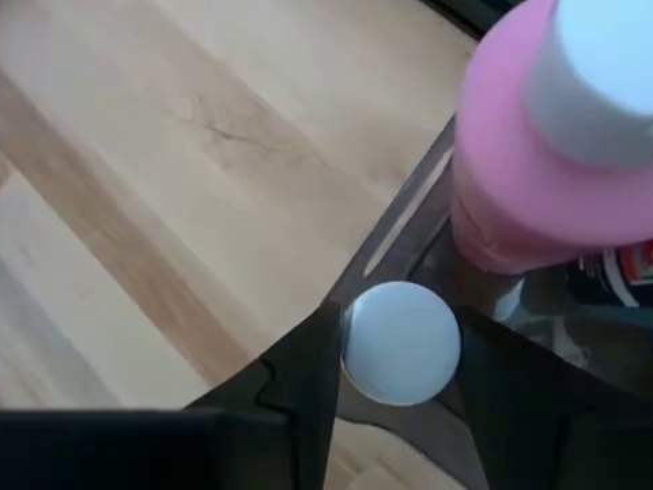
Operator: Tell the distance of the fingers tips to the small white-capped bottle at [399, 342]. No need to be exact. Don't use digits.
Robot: One centimetre
